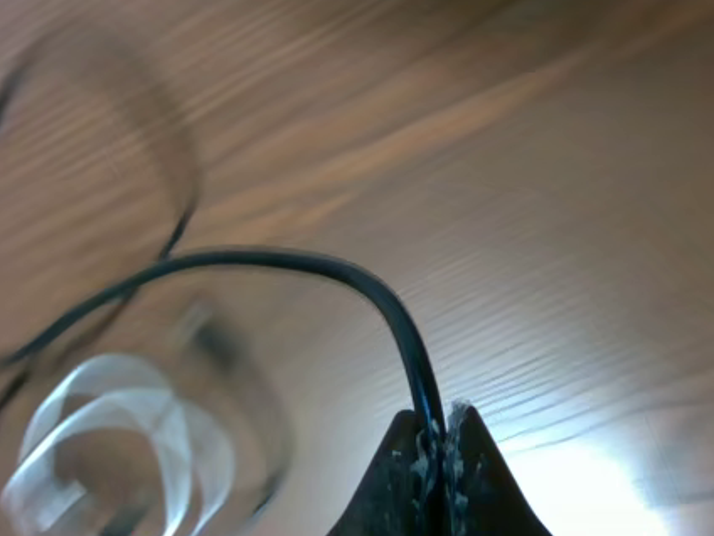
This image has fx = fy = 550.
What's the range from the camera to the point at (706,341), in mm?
260 mm

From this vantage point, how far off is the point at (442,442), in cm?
7.8 cm

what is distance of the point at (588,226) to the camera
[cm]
26.9 cm

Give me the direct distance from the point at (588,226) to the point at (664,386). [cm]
9.2 cm

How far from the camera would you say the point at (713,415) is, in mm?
262 mm

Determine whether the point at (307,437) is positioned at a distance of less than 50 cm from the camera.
Yes

